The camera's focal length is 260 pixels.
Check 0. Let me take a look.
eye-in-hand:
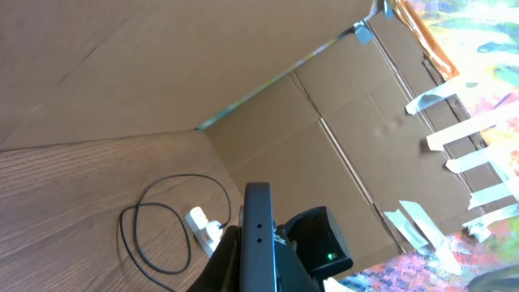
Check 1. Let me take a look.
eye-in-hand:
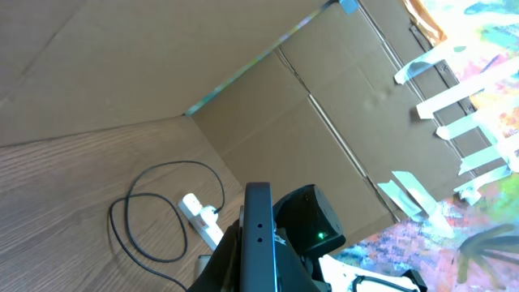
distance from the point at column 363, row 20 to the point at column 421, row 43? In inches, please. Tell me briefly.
Around 8.1 in, point to point.
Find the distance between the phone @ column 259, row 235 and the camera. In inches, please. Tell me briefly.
I'd say 2.5 in.
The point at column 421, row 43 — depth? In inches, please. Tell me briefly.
Somewhere near 34.1 in.
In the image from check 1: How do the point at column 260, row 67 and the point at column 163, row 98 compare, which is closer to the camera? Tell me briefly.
The point at column 163, row 98 is the nearer one.
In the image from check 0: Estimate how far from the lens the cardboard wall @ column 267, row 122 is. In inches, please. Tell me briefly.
41.7 in, roughly.
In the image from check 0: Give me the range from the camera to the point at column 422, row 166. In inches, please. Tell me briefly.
Looks like 36.4 in.
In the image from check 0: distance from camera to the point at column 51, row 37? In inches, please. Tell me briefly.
About 11.7 in from the camera.
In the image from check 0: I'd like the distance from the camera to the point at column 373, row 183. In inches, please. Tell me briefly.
38.4 in from the camera.
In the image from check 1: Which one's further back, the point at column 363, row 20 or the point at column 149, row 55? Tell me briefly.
The point at column 363, row 20 lies farther out.
